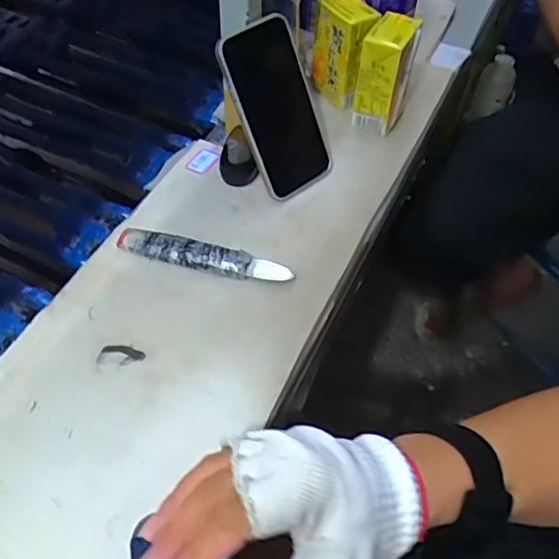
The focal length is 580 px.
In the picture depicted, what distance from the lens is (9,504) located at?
40.2cm

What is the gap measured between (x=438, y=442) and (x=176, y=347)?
0.22 m

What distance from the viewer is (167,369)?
47.3 cm

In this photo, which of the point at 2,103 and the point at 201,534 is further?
the point at 2,103

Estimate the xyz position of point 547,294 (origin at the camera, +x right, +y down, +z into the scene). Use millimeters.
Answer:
(567, 32, 1263)

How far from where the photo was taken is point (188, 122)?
0.81 meters

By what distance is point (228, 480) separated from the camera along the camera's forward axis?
0.32m

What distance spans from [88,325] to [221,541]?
0.25 m

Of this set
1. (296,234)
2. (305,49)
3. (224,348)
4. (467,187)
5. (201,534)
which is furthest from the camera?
(467,187)

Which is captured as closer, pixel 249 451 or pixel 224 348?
pixel 249 451

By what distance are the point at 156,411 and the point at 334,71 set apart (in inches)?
16.89

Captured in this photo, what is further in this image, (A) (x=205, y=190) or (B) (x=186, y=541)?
(A) (x=205, y=190)

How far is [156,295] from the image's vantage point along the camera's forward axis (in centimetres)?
51.6

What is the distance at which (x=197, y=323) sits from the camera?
0.50 m

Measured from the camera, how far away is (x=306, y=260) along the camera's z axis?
1.789ft

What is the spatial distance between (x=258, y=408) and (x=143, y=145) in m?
0.43

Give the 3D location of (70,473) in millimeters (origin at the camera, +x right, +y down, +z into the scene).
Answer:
(-153, 142, 418)

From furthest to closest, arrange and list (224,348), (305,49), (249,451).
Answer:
1. (305,49)
2. (224,348)
3. (249,451)

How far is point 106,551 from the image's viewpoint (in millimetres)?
393

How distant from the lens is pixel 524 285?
125.7 cm

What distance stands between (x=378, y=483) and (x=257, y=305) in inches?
8.47

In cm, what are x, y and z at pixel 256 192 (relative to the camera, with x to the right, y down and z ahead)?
(-2.4, -8.7, 58.1)

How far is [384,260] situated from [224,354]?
1.454 feet
